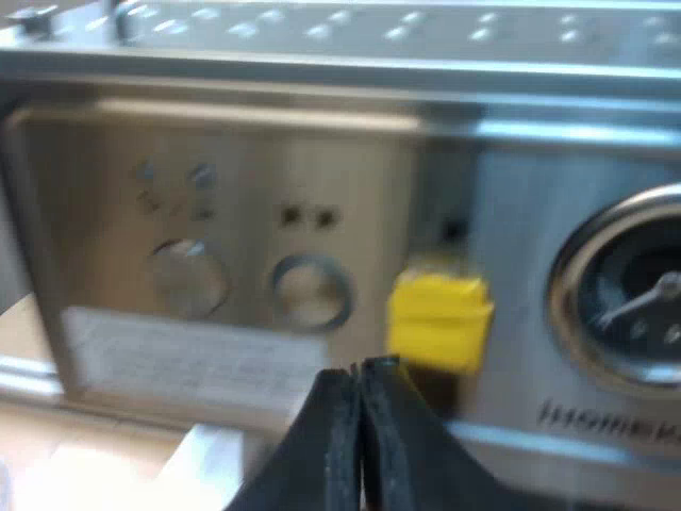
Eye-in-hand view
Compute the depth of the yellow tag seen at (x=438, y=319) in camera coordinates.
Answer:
14.3 centimetres
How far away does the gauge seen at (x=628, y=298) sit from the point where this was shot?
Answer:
13.4 centimetres
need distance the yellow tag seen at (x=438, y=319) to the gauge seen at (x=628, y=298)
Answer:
3.9 centimetres
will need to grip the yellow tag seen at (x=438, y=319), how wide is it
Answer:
2.2 centimetres
